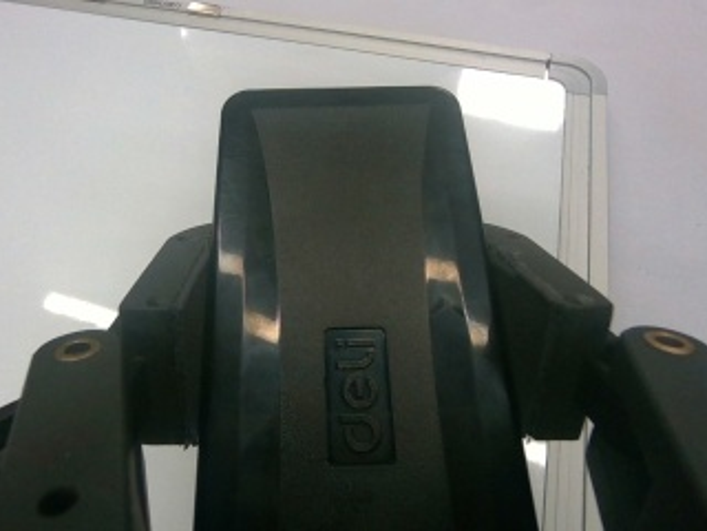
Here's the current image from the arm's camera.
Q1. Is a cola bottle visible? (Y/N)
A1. N.

Q2. Where in the image do you see a black plastic eraser, and how far from the camera (in centimeters)?
A2. column 343, row 275, 8cm

Q3. What is the direct line distance between the surface at column 454, row 266 and the surface at column 210, row 102 (centimeters)? Roughly is fine.
A3. They're about 18cm apart.

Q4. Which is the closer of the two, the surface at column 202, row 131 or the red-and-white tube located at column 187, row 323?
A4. I can't find the red-and-white tube in this picture.

